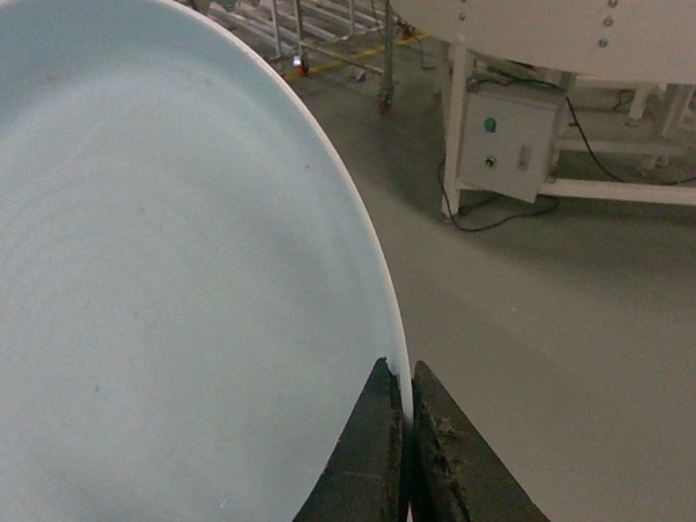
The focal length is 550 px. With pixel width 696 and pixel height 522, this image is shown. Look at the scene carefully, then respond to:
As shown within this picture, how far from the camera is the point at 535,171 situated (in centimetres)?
161.1

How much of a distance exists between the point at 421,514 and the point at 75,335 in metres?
0.10

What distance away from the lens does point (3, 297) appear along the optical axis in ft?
0.48

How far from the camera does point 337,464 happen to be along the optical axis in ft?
0.24

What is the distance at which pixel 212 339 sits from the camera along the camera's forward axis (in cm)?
12.4

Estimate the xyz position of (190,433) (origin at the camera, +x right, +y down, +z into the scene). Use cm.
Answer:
(-3.6, 3.9, 12.5)

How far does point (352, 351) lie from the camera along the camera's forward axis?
102 millimetres

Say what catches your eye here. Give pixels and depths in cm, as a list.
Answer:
- blue tray (111, 309): 13.4 cm

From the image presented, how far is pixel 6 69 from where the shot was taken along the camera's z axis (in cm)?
13.5

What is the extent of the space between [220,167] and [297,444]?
61mm

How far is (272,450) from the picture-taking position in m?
0.12

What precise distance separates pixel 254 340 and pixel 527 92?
1.60m

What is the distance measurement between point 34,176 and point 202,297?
60 mm

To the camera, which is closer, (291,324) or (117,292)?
(291,324)

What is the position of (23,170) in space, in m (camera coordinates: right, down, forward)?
(-0.086, -0.024, 0.143)

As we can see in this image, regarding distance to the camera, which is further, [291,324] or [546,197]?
[546,197]

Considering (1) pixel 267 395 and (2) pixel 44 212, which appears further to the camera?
(2) pixel 44 212

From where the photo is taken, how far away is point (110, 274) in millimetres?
134
